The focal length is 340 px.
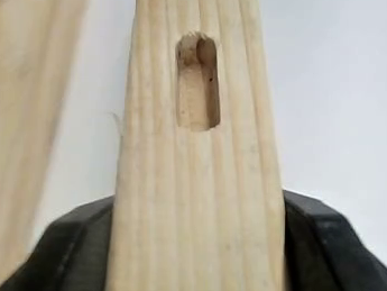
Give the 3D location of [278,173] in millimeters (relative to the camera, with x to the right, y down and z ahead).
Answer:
(20, 7, 77)

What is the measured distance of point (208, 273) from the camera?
6.7 centimetres

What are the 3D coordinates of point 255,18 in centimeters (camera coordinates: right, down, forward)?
(1.8, -3.6, 9.9)

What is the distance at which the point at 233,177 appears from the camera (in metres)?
0.076

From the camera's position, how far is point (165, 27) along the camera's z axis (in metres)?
0.099

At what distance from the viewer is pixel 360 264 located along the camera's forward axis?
0.193ft

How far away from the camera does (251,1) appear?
0.334ft

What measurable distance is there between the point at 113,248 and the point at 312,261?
0.136 feet

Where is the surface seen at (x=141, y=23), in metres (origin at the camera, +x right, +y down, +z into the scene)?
(-0.015, -0.035, 0.101)

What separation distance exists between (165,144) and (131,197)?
1.5 centimetres

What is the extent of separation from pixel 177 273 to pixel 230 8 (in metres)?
0.075

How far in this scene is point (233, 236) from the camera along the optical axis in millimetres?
69

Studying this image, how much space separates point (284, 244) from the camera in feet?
0.241

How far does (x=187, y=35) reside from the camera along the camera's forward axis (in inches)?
3.86

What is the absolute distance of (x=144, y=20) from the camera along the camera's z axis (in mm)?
101
